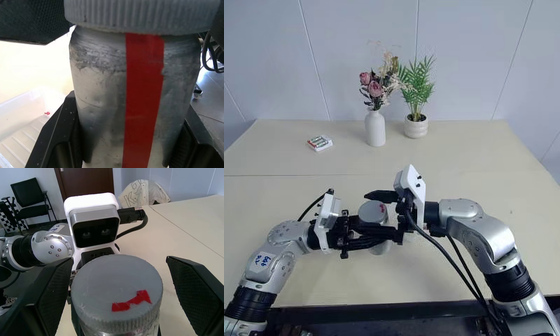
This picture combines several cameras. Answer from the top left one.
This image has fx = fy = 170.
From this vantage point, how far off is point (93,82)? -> 5.5 centimetres or so.
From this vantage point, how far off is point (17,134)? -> 21.8 centimetres or so.
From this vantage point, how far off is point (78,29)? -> 5.7 centimetres or so.
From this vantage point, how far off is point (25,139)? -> 21.4 centimetres or so.
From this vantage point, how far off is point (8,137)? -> 21.2 centimetres or so.
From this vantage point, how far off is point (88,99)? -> 5.7 centimetres or so.
